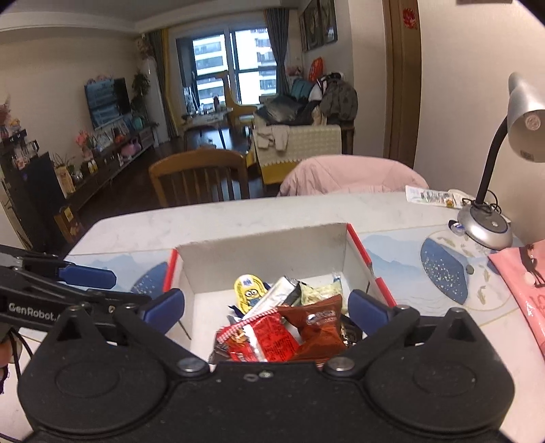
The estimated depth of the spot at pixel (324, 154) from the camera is 196 centimeters.
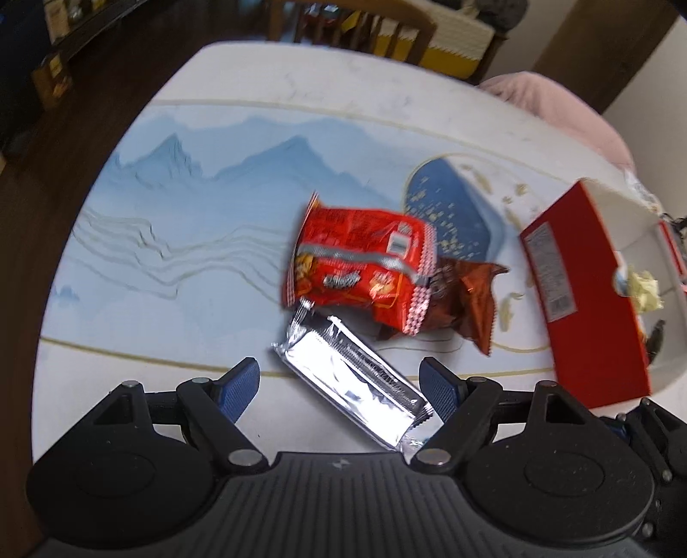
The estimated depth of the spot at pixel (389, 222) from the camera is 23 centimeters.
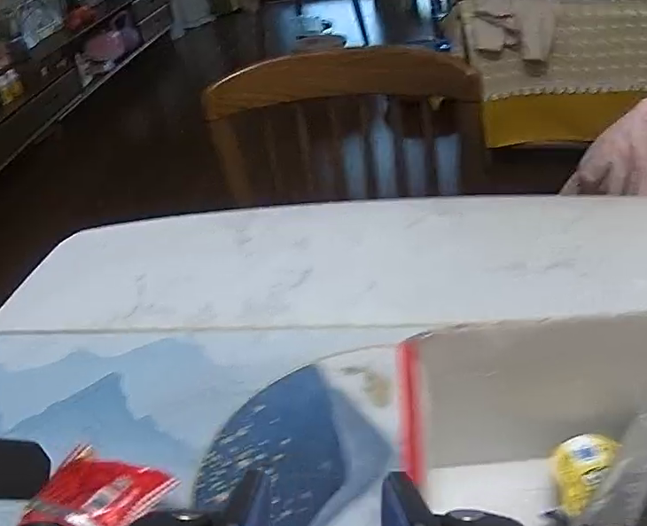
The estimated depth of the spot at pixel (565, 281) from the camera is 52 centimeters.
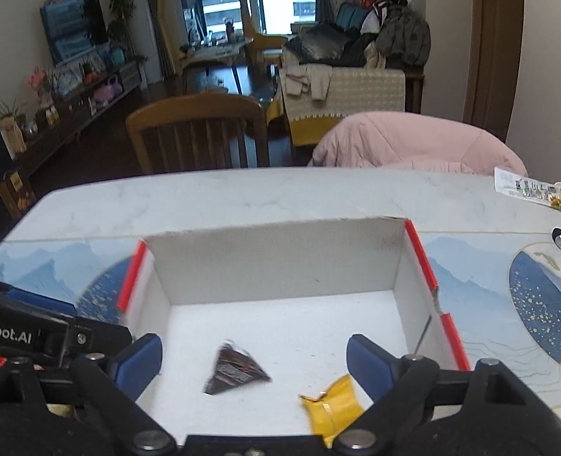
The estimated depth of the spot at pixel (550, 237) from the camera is 45 centimeters.
